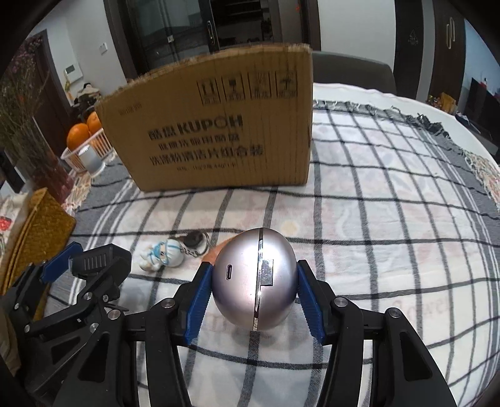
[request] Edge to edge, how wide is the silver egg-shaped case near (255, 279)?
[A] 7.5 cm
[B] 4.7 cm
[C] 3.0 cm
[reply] [B]
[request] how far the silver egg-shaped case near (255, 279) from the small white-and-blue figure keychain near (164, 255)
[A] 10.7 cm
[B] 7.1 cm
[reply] [A]
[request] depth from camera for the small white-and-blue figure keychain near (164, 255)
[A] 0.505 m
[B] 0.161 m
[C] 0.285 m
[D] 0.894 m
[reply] [B]
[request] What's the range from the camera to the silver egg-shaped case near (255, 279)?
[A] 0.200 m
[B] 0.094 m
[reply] [B]
